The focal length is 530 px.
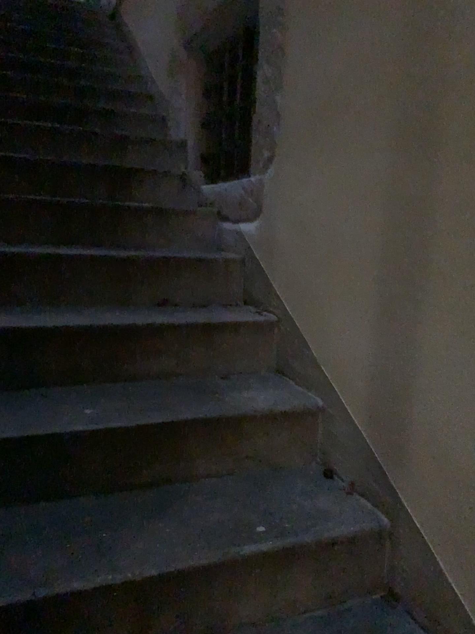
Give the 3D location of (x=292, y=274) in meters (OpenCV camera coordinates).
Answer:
(0.18, -0.11, 1.67)

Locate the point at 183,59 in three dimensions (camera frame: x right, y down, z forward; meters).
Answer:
(-0.30, -1.40, 2.95)

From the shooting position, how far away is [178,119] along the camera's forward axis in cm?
300

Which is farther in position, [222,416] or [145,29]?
[145,29]

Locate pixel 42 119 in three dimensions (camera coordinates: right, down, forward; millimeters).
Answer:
(-999, -981, 2711)

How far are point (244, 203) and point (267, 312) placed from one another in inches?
19.1

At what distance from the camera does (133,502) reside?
124 cm

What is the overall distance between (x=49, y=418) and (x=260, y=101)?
1333 mm

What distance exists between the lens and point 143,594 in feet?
3.33

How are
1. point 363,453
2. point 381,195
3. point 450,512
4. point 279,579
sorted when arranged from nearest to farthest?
point 450,512
point 279,579
point 381,195
point 363,453

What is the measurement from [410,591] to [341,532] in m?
0.20

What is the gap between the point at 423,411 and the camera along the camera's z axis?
3.66 feet

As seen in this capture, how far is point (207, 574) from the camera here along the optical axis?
3.50 ft

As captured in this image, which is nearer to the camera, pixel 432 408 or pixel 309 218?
pixel 432 408

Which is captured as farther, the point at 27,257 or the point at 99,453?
the point at 27,257

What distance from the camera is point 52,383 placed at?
150 centimetres

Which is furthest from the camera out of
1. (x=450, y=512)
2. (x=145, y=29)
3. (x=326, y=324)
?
(x=145, y=29)

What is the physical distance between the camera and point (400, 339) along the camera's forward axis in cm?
119

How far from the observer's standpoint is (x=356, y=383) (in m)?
1.37

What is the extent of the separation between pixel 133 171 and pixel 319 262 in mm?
1307

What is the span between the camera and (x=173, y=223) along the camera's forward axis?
2242 millimetres

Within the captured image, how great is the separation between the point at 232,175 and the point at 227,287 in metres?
0.75

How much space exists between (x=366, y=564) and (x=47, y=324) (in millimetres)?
1040
